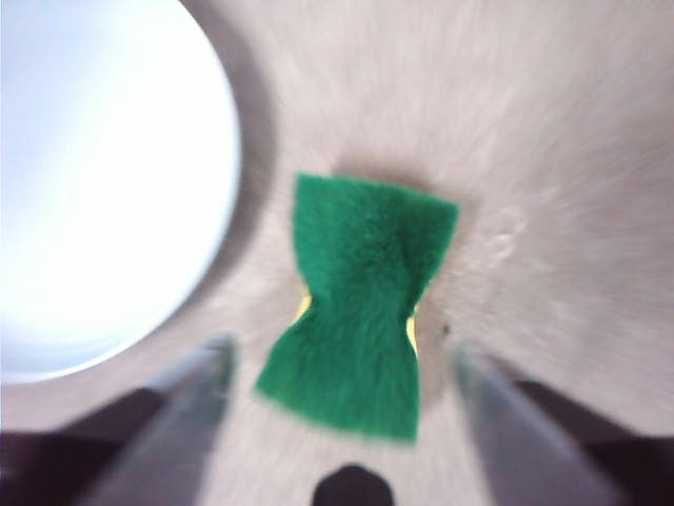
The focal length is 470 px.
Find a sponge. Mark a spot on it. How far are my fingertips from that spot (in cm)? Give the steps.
Where the fingertips would meet: pixel (345, 343), depth ≈ 13.4 cm
Sponge: pixel (373, 239), depth ≈ 18.2 cm
Ahead = object depth - fingertip depth = 18.2 - 13.4 = 4.8 cm
Right of the fingertips ≈ 1.1 cm
Down from the fingertips ≈ -3.0 cm
Straight-line distance = √(ahead² + right² + down²) = √(4.8² + 1.1² + (-3.0)²) = 5.8 cm
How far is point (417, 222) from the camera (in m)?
0.182
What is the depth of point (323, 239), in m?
0.190
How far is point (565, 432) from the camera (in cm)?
8.2
